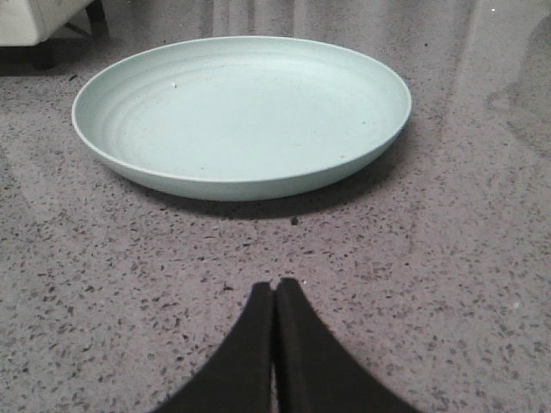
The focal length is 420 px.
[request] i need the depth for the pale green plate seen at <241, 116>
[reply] about 28.2 centimeters
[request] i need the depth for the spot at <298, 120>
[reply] about 27.7 centimeters
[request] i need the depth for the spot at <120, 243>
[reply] about 19.2 centimeters
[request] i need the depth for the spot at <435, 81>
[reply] about 33.8 centimeters
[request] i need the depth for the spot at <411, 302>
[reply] about 16.6 centimeters
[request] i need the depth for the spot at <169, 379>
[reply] about 14.2 centimeters
